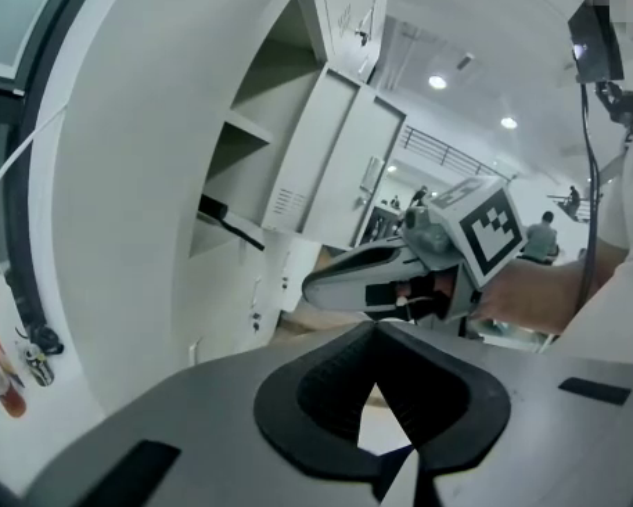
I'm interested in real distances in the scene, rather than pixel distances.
Q: What's the length of the vector from the spot at <175, 208> to the spot at <284, 348>?
A: 208 millimeters
Q: I want to know how far the spot at <251, 344> is from the camera.
A: 827 millimeters
Q: Is the spot at <212, 265> farther from the camera than the spot at <284, 348>, or is it the other way around?
A: the spot at <212, 265>
Q: I want to know how far the spot at <244, 82> is from the camera.
A: 426 millimeters
Q: Judging by depth only, is the spot at <175, 208> nearer to the viewer than the spot at <245, 269>? True or false?
A: true
Q: What's the distance from my viewpoint to the spot at <416, 78>?
A: 3884 millimeters
Q: Report the point-to-point distance between the spot at <251, 344> and the spot at <244, 82>.
A: 871 millimeters
